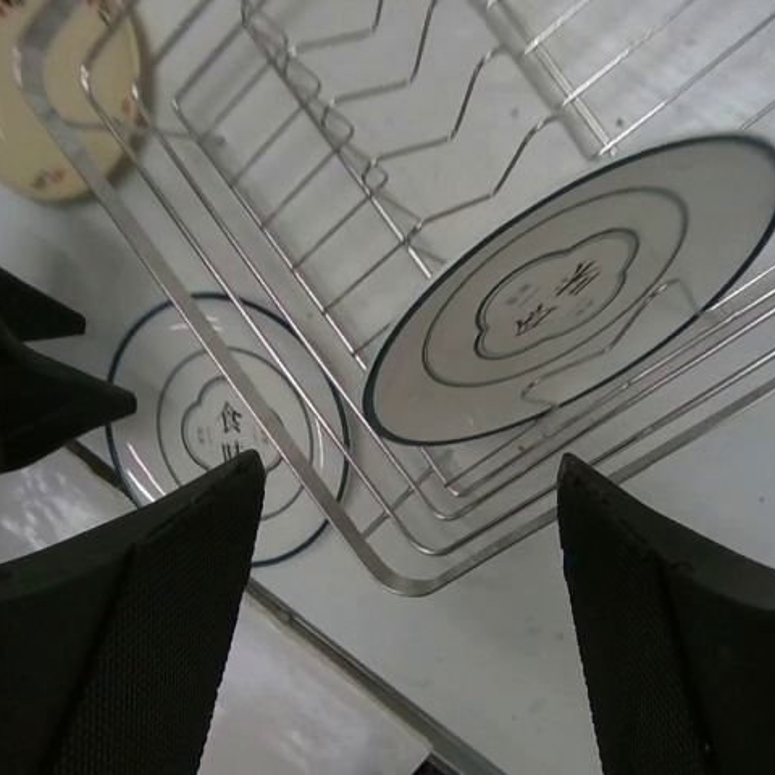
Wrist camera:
Query: To close up the space between the gripper and the dish rack located at (325, 149), which way should the gripper move sideways?
Result: Left.
Query: Which horizontal direction, as seen in the wrist camera image, should the tan plate located at (8, 141) be moved so it's aligned with the gripper?
Result: Right.
Query: Does a forward move of 400 millimetres leave the gripper's fingertips short of the dish rack located at (325, 149)? Write 1 for yes and 0 for no.
Result: 0
